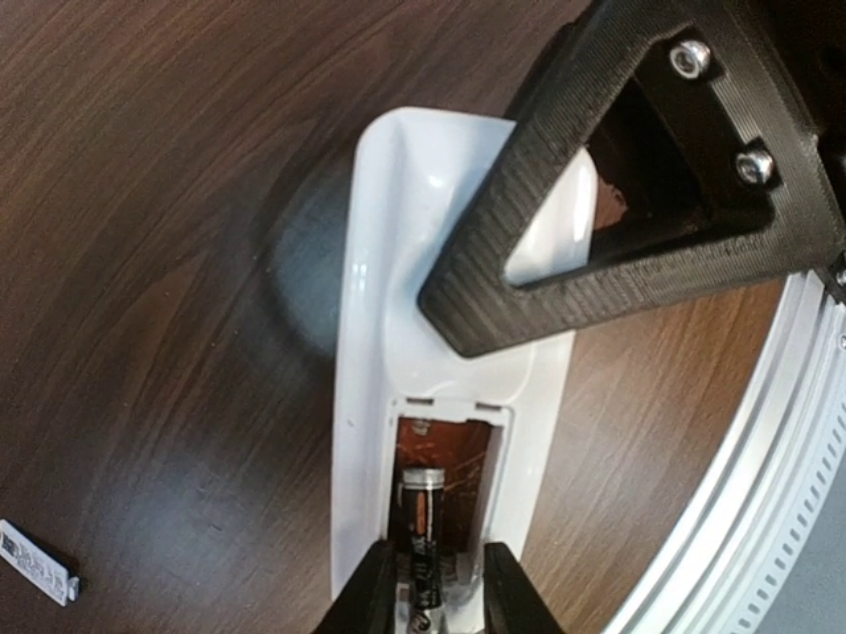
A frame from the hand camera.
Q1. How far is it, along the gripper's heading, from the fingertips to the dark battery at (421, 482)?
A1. 6mm

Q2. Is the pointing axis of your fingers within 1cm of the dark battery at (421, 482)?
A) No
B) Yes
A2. A

